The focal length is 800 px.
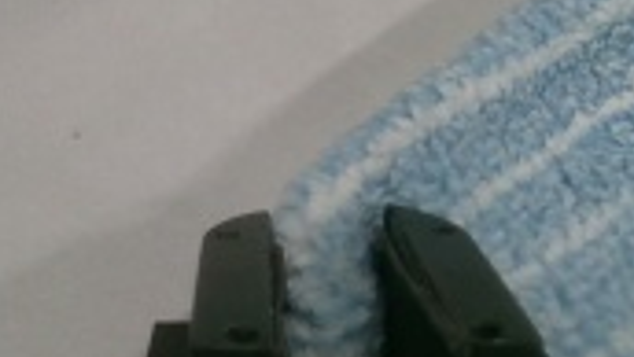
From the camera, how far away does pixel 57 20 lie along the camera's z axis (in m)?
0.13

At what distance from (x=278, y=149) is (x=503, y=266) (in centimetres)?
4.2

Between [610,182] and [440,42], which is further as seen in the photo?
[440,42]

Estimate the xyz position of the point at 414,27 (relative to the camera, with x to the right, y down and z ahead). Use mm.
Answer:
(18, -28, 153)

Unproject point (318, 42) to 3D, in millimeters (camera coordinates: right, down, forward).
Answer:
(0, -24, 145)

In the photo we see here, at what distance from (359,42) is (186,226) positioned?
0.163ft

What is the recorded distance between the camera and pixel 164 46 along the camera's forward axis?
0.14 meters

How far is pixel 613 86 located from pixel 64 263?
89mm

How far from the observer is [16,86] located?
0.404 feet

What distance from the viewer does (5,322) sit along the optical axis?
0.348 feet

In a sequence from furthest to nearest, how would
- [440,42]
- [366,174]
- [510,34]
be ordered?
[440,42], [510,34], [366,174]

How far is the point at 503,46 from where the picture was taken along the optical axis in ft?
0.41

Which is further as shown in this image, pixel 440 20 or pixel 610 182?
pixel 440 20

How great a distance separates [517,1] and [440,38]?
22mm

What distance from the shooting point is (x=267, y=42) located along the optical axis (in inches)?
5.58

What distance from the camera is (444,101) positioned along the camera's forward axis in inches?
4.60

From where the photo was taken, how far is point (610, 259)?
11.3cm

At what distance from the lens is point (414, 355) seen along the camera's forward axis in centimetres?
8.2

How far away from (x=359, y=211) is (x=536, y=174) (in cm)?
3.1

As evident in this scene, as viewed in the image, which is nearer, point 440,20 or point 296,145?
point 296,145

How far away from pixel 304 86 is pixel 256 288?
0.06m

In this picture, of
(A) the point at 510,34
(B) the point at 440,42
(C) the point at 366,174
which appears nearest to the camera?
(C) the point at 366,174

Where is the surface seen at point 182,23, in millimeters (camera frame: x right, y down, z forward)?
(-23, -26, 138)
